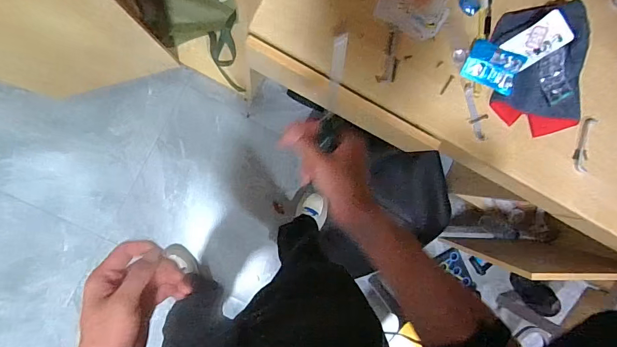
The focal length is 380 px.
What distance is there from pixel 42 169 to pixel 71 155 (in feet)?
0.325

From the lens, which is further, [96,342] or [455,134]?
[455,134]

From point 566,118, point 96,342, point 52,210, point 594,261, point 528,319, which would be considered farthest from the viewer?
point 528,319

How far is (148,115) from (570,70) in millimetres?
1173

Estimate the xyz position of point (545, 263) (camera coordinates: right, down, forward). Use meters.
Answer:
(0.810, 0.310, 1.272)

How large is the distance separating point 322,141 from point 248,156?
953 mm

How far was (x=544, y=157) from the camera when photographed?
705 mm

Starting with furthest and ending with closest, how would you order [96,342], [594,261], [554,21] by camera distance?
[594,261], [554,21], [96,342]

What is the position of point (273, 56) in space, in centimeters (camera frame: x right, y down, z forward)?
(-5.8, -19.7, 65.5)

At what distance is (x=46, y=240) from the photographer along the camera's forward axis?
1.264 m

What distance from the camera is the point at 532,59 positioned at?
649 millimetres

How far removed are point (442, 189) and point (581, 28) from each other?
2.509 ft

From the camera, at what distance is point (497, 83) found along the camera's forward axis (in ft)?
2.184

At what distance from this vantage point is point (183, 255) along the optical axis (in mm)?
1287

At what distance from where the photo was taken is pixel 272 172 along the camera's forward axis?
134.4cm

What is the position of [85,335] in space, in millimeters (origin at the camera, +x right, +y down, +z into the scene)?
(-196, 143, 336)

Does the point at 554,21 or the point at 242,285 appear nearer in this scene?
the point at 554,21

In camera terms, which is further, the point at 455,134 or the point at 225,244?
the point at 225,244

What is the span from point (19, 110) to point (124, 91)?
0.322 metres

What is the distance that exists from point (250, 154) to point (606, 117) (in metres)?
0.993

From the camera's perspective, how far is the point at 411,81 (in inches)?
26.49

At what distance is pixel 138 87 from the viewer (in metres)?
1.289

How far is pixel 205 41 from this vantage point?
121.3 centimetres
